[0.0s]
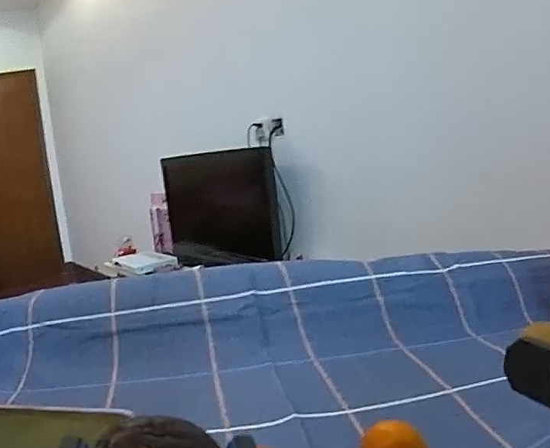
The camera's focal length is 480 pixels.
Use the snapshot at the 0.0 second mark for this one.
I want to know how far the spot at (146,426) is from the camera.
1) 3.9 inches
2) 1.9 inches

1

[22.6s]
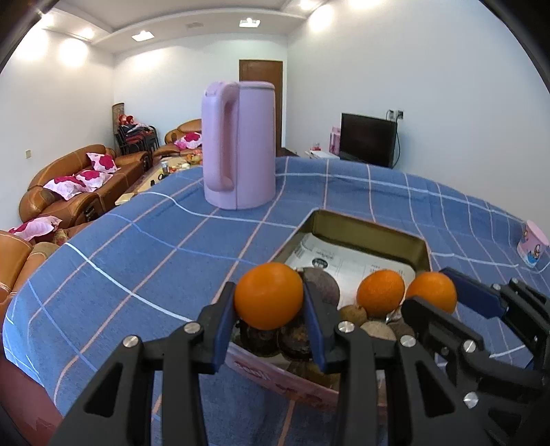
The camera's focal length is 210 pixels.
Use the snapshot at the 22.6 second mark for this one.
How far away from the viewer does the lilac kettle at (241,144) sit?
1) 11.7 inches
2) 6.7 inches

1

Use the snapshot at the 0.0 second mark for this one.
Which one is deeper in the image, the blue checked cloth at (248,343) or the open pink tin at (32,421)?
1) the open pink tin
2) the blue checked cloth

2

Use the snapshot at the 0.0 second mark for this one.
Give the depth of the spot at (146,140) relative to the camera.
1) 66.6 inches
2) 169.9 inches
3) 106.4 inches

3

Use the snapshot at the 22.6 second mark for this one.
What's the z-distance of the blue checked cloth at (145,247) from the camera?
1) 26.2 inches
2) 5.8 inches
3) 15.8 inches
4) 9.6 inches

4

